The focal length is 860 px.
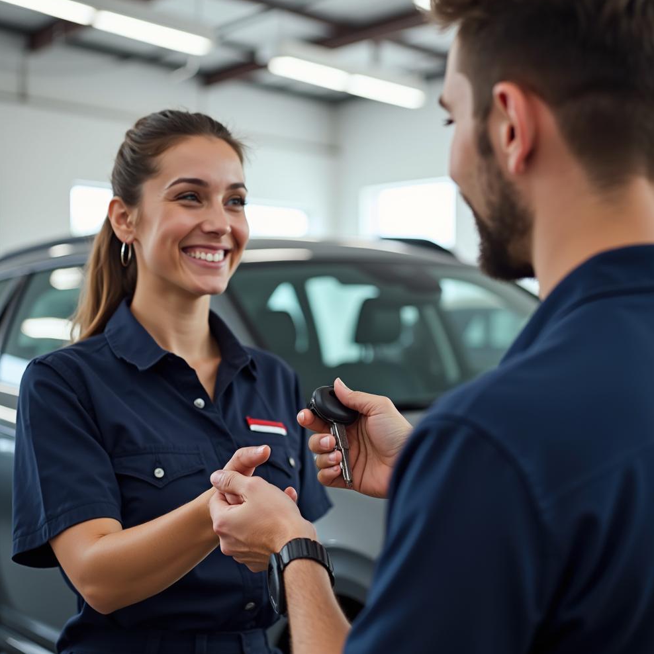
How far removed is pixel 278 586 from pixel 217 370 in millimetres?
793

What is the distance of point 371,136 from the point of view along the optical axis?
1264cm

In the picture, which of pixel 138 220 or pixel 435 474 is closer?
pixel 435 474

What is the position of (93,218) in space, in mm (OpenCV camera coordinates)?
(-3000, -1388, 10994)

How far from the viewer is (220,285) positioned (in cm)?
185

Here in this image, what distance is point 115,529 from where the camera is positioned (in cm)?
150

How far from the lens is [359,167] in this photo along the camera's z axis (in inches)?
507

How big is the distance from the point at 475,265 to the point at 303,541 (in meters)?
2.36

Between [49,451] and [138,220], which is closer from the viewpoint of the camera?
[49,451]

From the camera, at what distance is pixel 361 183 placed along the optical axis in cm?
1282

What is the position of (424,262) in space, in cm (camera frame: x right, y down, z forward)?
(37, -24, 321)

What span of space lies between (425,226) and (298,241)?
9.29 meters

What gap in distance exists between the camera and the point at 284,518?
3.85 ft

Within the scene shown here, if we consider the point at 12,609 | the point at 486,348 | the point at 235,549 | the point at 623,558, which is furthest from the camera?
the point at 486,348

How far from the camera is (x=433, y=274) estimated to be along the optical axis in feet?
10.4

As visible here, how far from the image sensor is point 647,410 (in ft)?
2.37

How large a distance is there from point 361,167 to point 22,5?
7609 mm

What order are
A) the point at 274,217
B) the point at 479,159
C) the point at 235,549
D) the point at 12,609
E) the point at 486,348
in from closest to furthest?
the point at 479,159 < the point at 235,549 < the point at 12,609 < the point at 486,348 < the point at 274,217

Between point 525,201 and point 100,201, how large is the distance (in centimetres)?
1067

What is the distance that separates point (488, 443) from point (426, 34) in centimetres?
978

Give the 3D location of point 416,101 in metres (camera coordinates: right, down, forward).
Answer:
(0.92, -2.31, 8.78)

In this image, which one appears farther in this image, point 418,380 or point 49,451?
point 418,380

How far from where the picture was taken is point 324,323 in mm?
3266
